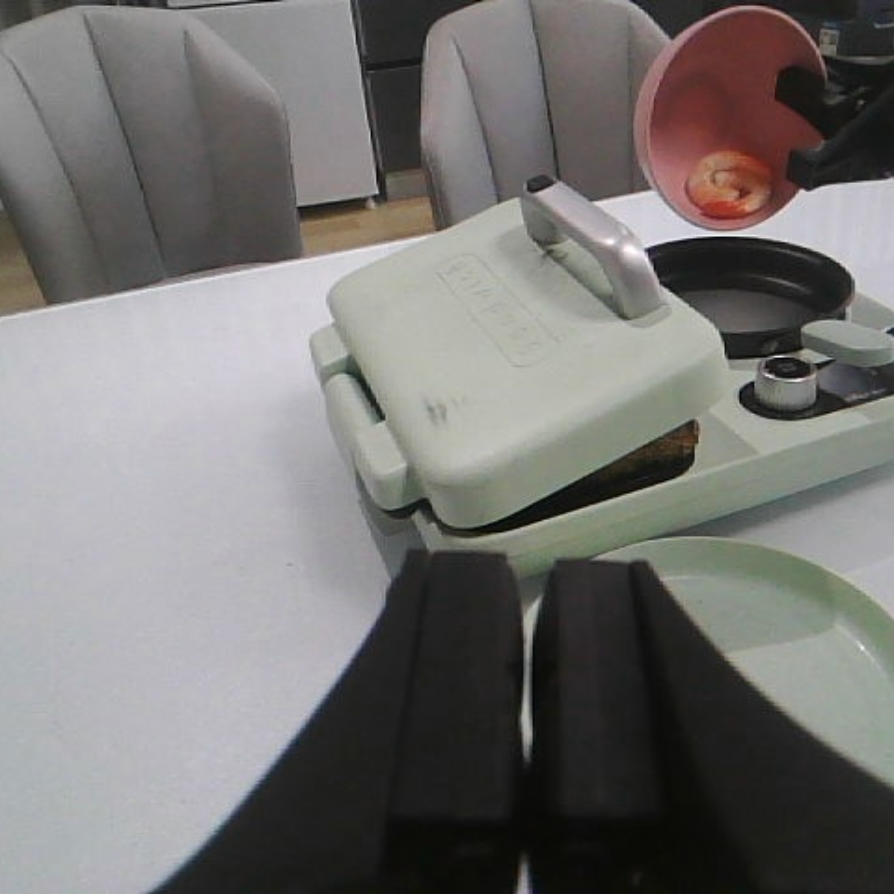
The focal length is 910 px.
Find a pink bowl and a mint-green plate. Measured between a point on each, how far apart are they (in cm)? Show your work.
Pink bowl: at (706, 97), depth ≈ 59.6 cm
Mint-green plate: at (796, 628), depth ≈ 44.4 cm
Difference in the image plane ≈ 30.8 cm
Depth difference = 59.6 − 44.4 = 15.2 cm
Straight-line distance = √(difference in the image plane² + depth difference²) = √(30.8² + 15.2²) = 34.3 cm
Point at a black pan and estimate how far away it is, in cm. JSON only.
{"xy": [758, 287], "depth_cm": 66.7}
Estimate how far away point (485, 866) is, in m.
0.075
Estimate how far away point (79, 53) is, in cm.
155.6
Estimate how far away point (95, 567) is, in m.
0.527
